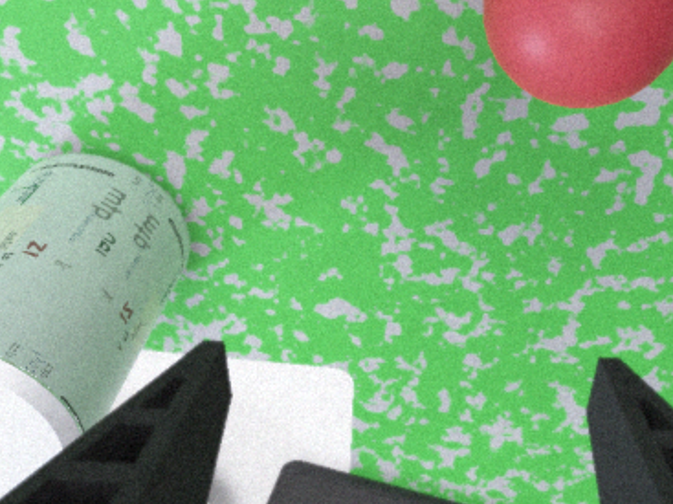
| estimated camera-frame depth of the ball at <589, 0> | 16.8 centimetres |
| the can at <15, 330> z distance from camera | 21.7 centimetres |
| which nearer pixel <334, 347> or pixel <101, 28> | pixel <101, 28> |
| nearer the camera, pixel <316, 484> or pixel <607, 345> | pixel <607, 345> |
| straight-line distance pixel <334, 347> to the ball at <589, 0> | 21.3 centimetres |
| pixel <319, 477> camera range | 39.0 centimetres |
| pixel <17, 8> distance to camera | 25.8 centimetres |
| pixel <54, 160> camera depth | 28.6 centimetres |
